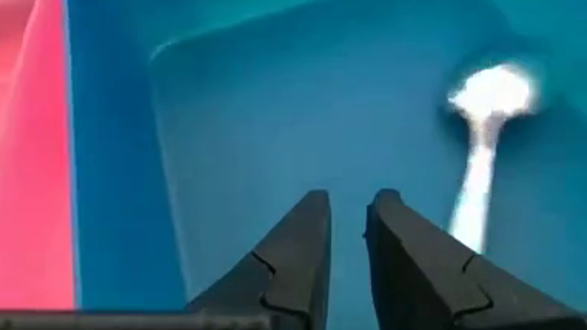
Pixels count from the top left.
How far in front of the tool tip does the shiny silver spoon sit along the tool axis, ignoring sideways offset?
Answer:
roughly 3.0 inches
Does the ray from the fingers go within 1 inch of the shiny silver spoon? Yes or no?
Answer:
no
